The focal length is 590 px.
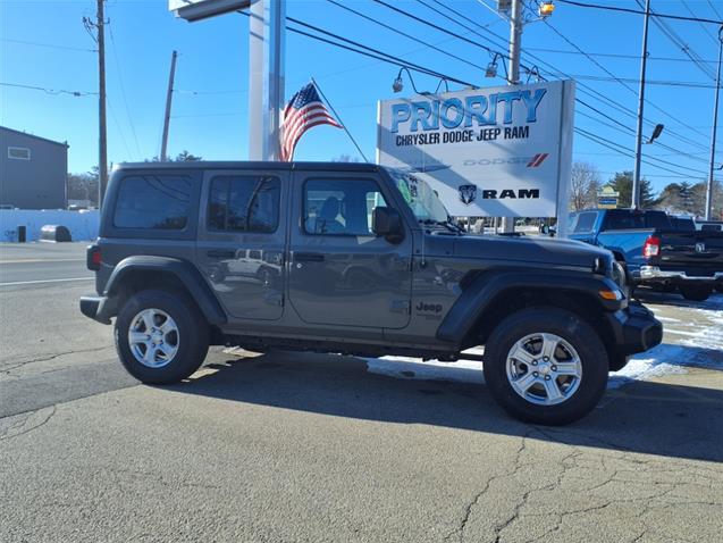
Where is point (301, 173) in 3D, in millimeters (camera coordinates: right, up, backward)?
(-548, 894, -5332)

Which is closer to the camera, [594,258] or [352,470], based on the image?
[352,470]

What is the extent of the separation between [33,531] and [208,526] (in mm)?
891

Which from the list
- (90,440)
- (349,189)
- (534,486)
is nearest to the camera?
(534,486)

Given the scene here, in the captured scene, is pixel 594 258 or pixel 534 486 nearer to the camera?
pixel 534 486

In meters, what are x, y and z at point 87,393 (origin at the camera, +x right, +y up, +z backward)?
(-2.54, -1.13, -5.44)

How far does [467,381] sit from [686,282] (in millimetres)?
7182

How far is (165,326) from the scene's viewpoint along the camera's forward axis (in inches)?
223

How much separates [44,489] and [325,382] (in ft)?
9.40

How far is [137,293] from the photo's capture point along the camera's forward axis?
19.1ft

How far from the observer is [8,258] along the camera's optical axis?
2076 cm

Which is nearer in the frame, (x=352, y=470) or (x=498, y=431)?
(x=352, y=470)

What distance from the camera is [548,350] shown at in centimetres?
461

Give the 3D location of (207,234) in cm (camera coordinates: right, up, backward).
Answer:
(-146, 35, -554)

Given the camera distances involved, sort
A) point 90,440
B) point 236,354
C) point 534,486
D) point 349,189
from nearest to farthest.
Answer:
point 534,486 < point 90,440 < point 349,189 < point 236,354

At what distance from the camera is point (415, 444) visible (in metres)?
4.25

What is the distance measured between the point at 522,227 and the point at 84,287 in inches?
900

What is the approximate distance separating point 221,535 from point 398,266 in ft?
8.52

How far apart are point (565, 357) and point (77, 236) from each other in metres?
36.0

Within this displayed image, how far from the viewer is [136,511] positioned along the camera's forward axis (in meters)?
3.23

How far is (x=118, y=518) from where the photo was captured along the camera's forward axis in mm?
3152

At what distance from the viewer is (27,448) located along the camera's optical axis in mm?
4135

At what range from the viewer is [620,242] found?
12448 millimetres
